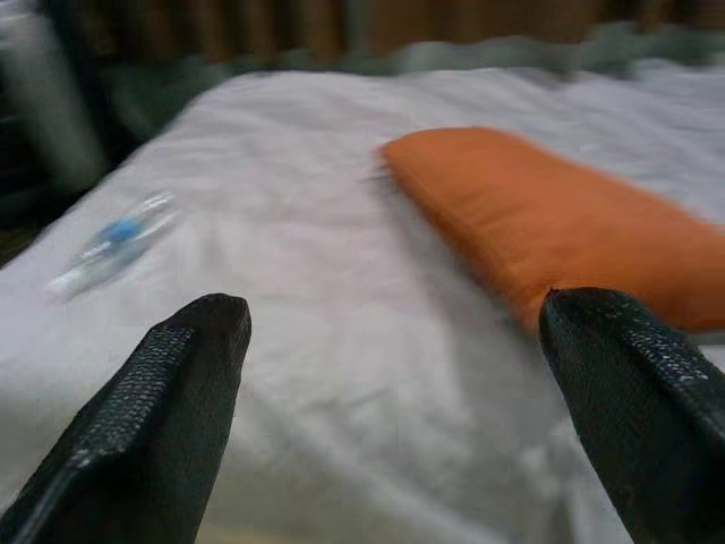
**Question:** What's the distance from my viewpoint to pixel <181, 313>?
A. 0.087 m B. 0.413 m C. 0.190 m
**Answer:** A

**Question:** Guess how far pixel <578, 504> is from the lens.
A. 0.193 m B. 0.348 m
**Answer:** B

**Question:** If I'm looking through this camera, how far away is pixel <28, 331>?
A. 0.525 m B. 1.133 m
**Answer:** A

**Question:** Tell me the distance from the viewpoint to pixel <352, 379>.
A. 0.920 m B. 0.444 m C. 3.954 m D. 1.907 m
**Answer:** B

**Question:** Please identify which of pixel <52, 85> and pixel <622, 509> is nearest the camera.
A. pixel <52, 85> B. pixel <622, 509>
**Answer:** B

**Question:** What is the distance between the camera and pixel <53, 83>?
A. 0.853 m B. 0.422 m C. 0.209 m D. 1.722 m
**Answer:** A

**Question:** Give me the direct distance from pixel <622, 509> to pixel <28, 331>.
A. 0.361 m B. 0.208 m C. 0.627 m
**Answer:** C

